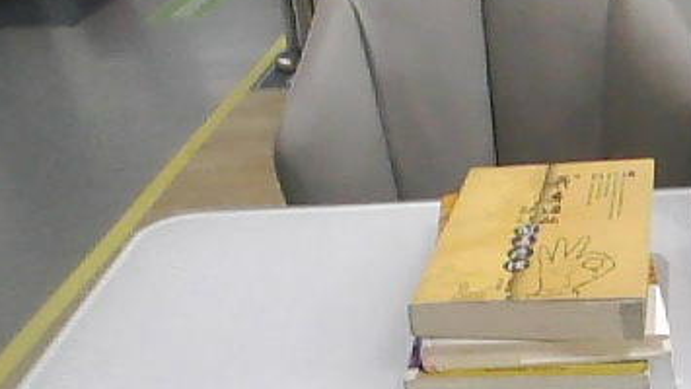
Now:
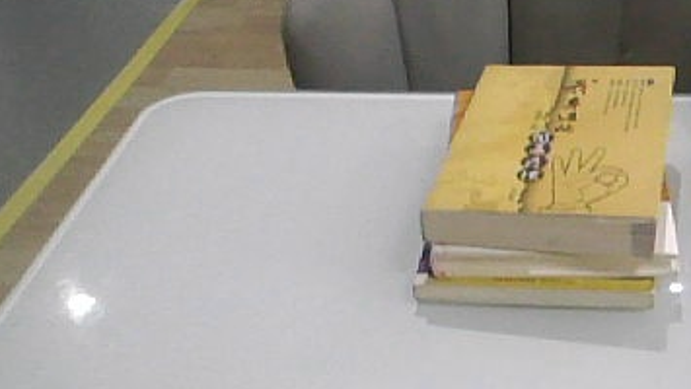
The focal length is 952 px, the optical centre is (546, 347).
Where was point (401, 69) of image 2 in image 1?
[391, 185]
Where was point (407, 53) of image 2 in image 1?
[397, 170]
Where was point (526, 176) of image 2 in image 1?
[513, 266]
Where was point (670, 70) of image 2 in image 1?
[650, 162]
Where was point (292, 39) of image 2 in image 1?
[284, 164]
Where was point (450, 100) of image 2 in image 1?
[437, 206]
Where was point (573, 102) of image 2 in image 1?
[556, 196]
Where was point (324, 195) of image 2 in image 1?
[313, 301]
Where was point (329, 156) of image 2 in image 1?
[319, 265]
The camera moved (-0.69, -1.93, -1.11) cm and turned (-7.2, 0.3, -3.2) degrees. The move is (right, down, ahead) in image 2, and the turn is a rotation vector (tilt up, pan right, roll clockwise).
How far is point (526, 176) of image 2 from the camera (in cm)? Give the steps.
Same point in image 1: (513, 266)
Lens distortion: small
Without the rotation = (513, 266) rotated by (7.2, -0.3, 3.2) degrees = (515, 142)
Parallax in y = 142 - 176 = -34 px
Pixels from centre = 142 - 347 = -205 px
Depth = (focal length × move down - pixels from centre × move ahead) / parallax = (952 × (-1.93) - (-205) × (-1.11)) / (-34) = (-1837.36 - 227.55) / (-34) = -2064.91 / (-34) = 60.7 cm
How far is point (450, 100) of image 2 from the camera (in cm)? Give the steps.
Same point in image 1: (437, 206)
Lens distortion: small
Without the rotation = (437, 206) rotated by (7.2, -0.3, 3.2) degrees = (441, 74)
Parallax in y = 74 - 100 = -26 px
Pixels from centre = 74 - 347 = -273 px
Depth = (focal length × move down - pixels from centre × move ahead) / parallax = (952 × (-1.93) - (-273) × (-1.11)) / (-26) = (-1837.36 - 303.03) / (-26) = -2140.39 / (-26) = 82.3 cm
